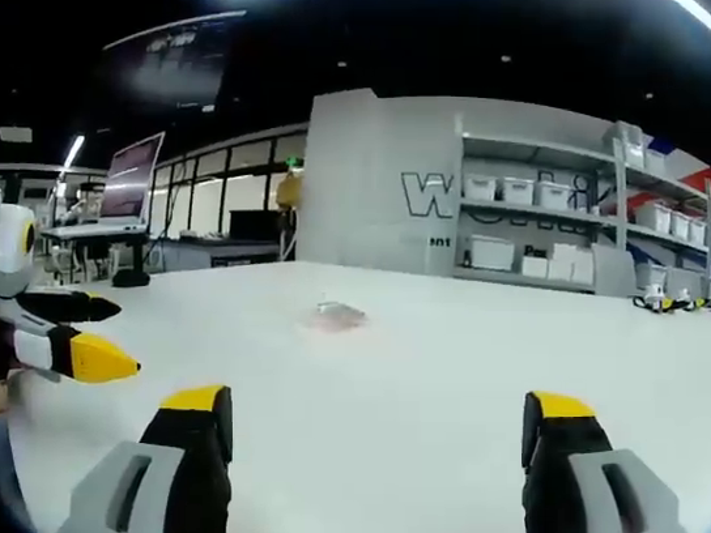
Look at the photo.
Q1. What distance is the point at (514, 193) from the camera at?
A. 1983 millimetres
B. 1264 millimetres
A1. A

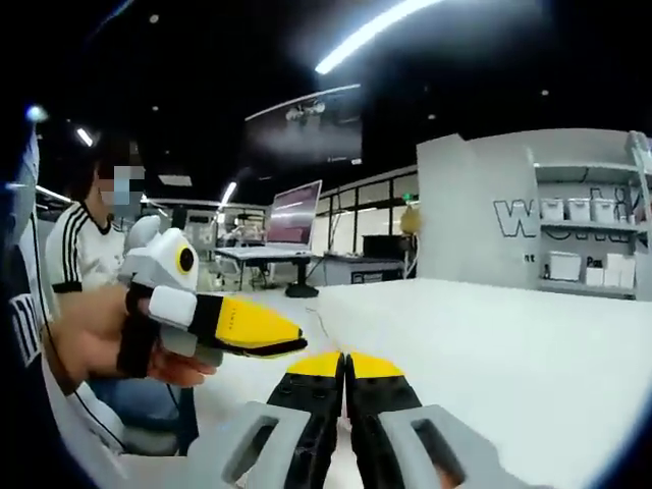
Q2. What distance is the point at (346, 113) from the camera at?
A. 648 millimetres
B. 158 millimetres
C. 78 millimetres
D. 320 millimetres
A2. A

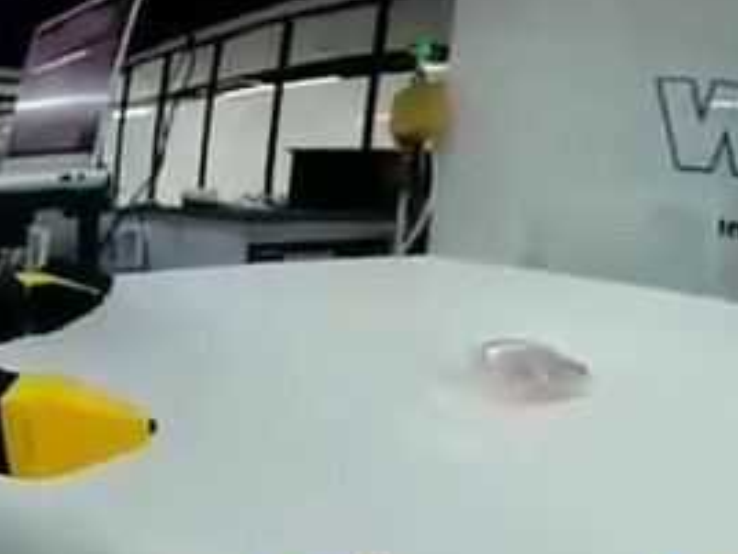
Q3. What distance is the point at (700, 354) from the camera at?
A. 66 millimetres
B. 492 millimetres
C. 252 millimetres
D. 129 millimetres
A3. B

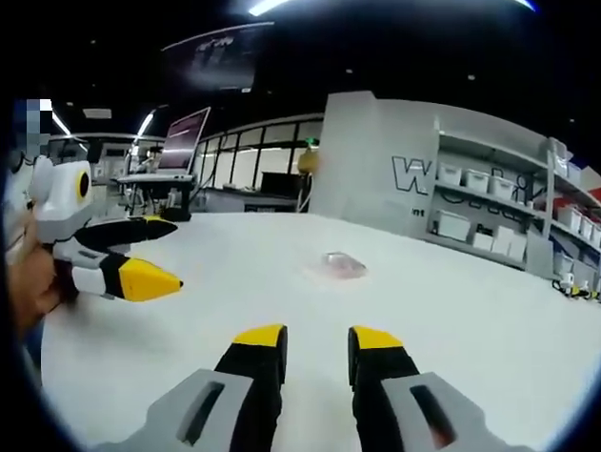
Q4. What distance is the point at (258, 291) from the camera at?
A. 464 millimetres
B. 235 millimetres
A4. B

